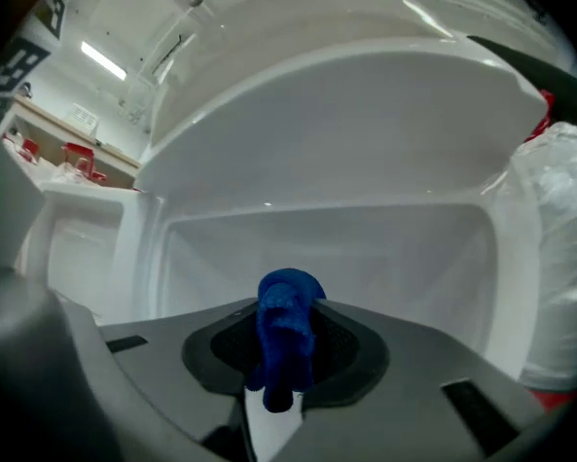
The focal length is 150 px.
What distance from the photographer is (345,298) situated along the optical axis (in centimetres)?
19.6

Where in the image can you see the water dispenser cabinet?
(387, 246)

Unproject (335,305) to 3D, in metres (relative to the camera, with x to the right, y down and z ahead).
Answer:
(0.029, 0.048, 0.085)

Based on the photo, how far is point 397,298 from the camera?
0.165 meters

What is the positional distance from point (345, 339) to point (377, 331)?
0.053ft

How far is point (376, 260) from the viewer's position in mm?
188

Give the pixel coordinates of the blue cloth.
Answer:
(289,313)

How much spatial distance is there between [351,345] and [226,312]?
6.8cm

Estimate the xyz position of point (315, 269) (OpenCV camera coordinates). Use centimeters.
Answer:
(4.2, 6.0, 22.0)

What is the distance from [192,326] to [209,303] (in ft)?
0.437

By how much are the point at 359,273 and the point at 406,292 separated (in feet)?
0.234

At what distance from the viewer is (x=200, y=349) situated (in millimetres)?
43

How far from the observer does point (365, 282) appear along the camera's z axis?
0.621ft

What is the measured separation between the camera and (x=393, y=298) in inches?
6.62

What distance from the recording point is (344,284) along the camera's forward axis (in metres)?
0.200

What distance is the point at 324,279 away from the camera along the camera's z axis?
21.3 centimetres
